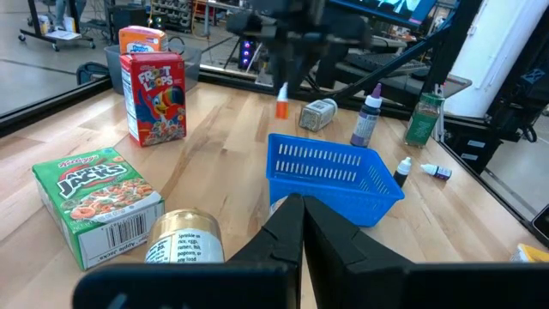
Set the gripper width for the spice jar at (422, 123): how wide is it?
About 52 mm.

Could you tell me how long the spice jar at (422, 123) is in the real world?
Somewhere around 120 mm.

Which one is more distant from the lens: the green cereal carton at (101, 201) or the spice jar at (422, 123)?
I think the spice jar.

